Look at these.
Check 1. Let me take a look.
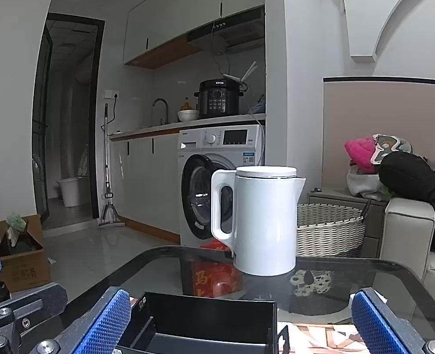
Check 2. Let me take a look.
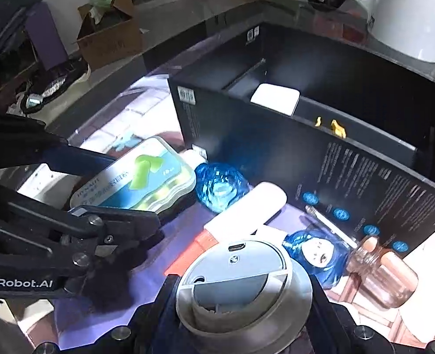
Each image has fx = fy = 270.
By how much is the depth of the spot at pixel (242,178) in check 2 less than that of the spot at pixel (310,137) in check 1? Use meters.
1.3
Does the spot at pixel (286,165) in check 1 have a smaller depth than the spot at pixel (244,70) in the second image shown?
No
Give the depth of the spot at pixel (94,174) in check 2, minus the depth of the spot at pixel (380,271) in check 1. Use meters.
-0.3
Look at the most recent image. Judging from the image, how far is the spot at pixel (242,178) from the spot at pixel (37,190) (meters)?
0.2
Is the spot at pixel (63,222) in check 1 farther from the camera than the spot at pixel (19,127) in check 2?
Yes
